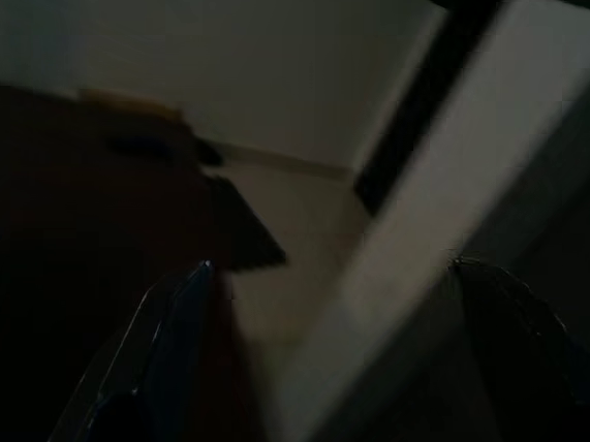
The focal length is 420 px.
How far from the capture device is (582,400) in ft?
0.212

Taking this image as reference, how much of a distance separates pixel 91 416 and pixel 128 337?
0.015 m

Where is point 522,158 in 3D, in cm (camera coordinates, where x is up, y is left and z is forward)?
(7.1, -25.8, 47.1)

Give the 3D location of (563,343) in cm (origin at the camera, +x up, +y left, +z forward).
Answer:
(-2.2, -4.8, 7.4)

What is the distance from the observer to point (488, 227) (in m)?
0.506

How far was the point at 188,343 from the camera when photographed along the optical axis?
3.69 inches

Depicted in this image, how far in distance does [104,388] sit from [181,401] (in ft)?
0.083

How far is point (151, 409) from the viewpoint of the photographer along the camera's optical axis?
70mm

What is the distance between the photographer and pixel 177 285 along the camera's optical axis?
3.56 inches

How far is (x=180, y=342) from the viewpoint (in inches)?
3.43

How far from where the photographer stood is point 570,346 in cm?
7.4

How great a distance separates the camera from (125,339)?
0.245ft

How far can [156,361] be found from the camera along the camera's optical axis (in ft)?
0.242

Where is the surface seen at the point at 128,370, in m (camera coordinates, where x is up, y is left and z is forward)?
(-0.025, 0.028, 0.070)
